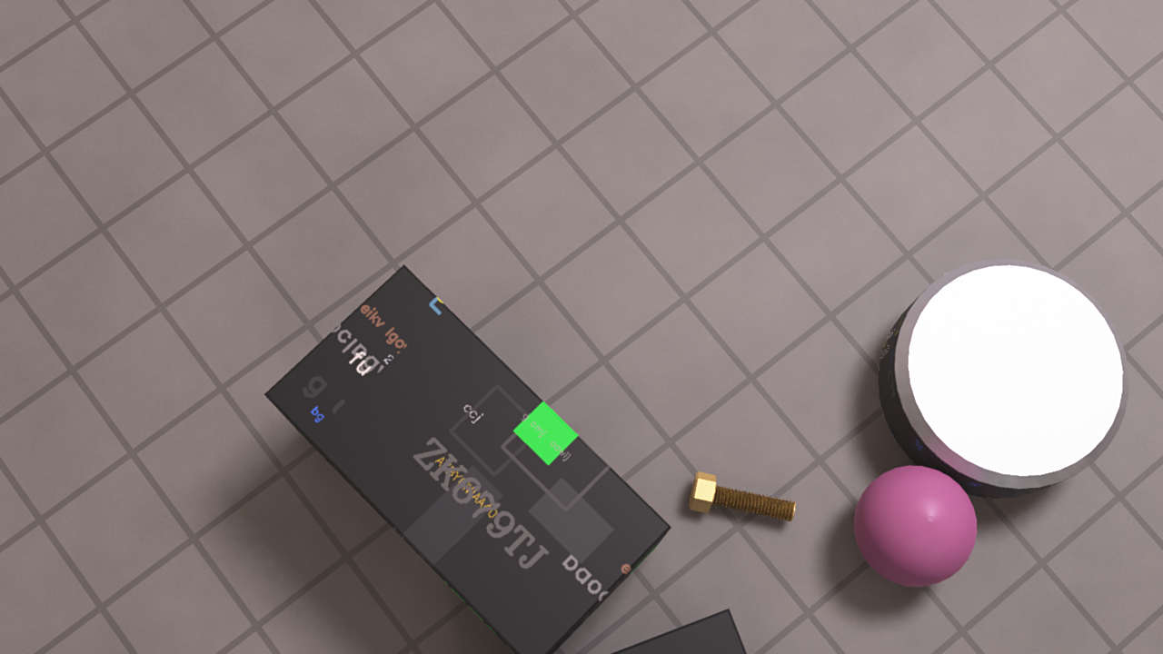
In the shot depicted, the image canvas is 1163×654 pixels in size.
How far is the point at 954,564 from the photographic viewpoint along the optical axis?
493 mm

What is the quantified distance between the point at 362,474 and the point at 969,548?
211mm

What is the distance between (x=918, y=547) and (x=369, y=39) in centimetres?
29.0

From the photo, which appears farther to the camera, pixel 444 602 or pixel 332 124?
pixel 332 124

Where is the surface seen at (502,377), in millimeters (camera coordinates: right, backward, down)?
(-26, -466, 17)

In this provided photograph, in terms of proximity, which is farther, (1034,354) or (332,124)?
(332,124)

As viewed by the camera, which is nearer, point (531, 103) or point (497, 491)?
point (497, 491)

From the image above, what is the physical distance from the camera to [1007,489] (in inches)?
19.89

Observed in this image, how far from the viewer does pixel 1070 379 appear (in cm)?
50.9

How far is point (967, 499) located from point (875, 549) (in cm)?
3.7

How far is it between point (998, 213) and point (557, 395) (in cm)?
18.9

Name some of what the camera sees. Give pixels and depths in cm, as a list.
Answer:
- can (1004, 378): 50.8 cm
- box (469, 465): 45.8 cm

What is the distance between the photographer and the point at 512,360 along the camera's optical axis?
0.541m

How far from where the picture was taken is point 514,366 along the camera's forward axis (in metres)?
0.540

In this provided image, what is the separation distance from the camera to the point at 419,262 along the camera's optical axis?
0.550m

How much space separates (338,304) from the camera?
1.787 ft

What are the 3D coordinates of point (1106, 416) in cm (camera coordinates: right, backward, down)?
(18.6, -50.6, 3.2)

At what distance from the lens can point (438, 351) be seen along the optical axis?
46.7 centimetres
